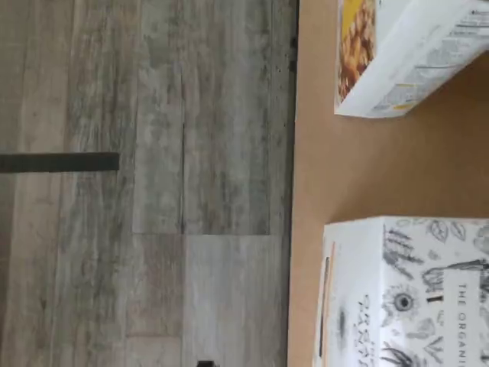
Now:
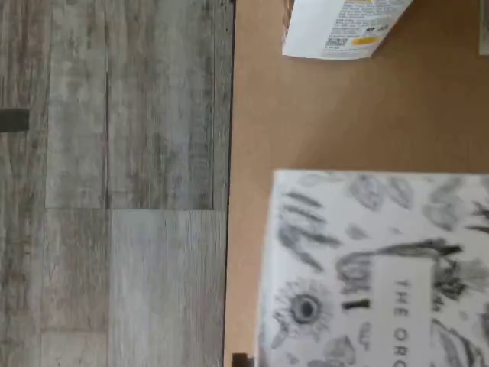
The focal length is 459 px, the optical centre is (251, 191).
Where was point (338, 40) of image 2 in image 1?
[382, 106]
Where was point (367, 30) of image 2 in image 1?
[406, 101]
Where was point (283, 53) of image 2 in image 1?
[336, 112]
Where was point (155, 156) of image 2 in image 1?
[221, 190]
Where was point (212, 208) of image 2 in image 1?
[269, 233]
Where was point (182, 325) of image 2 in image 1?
[243, 332]
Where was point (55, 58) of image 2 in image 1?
[141, 111]
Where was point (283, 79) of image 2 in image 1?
[334, 133]
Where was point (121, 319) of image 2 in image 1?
[193, 327]
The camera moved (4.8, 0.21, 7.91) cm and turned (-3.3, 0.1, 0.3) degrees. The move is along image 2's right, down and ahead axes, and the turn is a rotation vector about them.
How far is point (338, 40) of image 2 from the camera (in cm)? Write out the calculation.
In image 1: (382, 106)
Lens distortion: small
With the camera's turn undone = (382, 106) rotated by (3.3, -0.1, -0.3) degrees = (382, 78)
Disparity in x = 382 − 338 = 44 px
Pixels from centre = 382 − 251 = 131 px
Depth = (focal length × move right − pixels from centre × move ahead) ÷ disparity = (459 × 4.8 − 131 × 7.91) ÷ 44 = (2203.2 − 1036.21) ÷ 44 = 1166.99 ÷ 44 = 26.5 cm
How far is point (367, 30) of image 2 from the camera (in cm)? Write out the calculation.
In image 1: (406, 101)
Lens distortion: small
With the camera's turn undone = (406, 101) rotated by (3.3, -0.1, -0.3) degrees = (407, 72)
Disparity in y = 72 − 30 = 42 px
Pixels from centre = 72 − 191 = -119 px
Depth = (focal length × move down − pixels from centre × move ahead) ÷ disparity = (459 × 0.21 − (-119) × 7.91) ÷ 42 = (96.39 − (-941.29)) ÷ 42 = 1037.68 ÷ 42 = 24.7 cm
